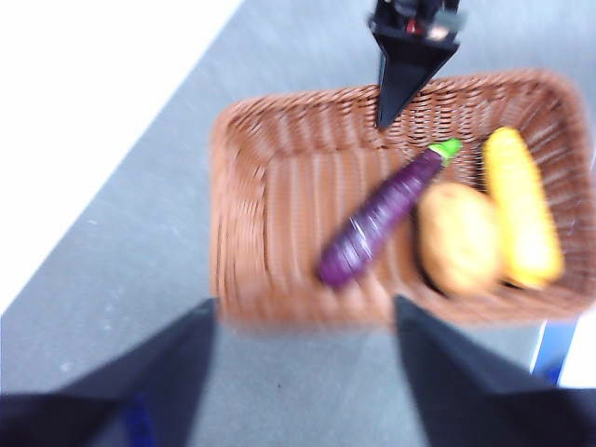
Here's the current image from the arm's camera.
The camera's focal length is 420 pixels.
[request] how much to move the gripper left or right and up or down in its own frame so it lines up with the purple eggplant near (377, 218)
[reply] right 6 centimetres, down 5 centimetres
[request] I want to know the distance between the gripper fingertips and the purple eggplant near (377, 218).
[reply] about 25 centimetres
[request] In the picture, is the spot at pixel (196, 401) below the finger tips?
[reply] yes
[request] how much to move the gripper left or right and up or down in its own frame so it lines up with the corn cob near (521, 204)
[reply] right 18 centimetres, down 4 centimetres
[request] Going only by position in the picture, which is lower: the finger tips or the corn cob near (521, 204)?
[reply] the finger tips
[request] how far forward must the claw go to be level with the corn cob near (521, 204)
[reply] about 22 centimetres
